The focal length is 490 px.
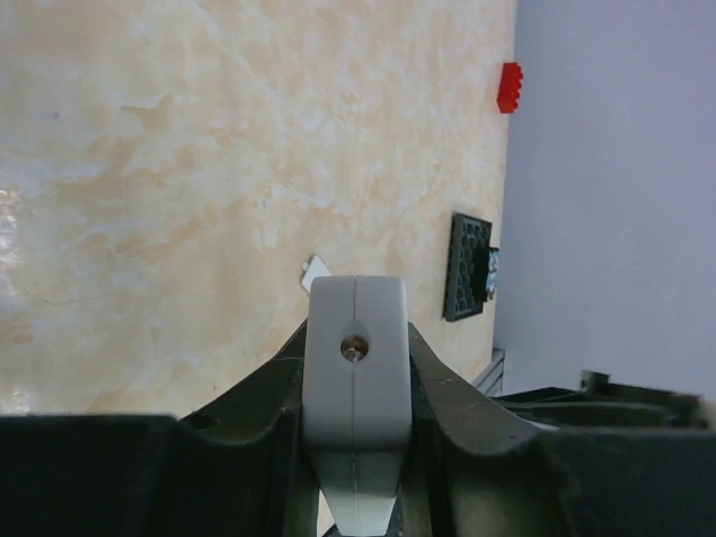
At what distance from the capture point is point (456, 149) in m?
0.561

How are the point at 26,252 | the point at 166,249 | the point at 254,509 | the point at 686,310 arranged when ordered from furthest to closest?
the point at 686,310 → the point at 166,249 → the point at 26,252 → the point at 254,509

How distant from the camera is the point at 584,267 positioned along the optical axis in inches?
30.47

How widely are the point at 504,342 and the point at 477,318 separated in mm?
178

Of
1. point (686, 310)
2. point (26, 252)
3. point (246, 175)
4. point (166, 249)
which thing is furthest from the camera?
point (686, 310)

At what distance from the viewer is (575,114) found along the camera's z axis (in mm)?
755

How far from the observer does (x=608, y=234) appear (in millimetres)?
751

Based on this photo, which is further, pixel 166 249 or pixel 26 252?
pixel 166 249

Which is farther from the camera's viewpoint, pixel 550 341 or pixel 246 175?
pixel 550 341

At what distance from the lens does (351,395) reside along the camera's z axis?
0.088m

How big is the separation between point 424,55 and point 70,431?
1.586 feet

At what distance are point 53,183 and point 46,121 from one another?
0.023 meters

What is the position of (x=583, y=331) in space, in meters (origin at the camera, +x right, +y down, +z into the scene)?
(0.366, 0.102, 0.787)

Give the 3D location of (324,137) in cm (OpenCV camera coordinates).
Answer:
(-2.3, -9.0, 33.4)

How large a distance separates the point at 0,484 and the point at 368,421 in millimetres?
62

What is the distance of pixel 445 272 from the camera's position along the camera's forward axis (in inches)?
22.56

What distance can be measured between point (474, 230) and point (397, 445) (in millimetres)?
552

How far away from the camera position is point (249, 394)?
0.088 m

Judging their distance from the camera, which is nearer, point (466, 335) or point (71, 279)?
point (71, 279)

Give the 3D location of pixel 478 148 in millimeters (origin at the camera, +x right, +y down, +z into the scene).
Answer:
(157, -156, 634)

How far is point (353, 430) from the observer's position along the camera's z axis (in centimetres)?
8.6

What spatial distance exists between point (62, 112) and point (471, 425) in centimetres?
19.0

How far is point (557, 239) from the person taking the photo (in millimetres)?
790
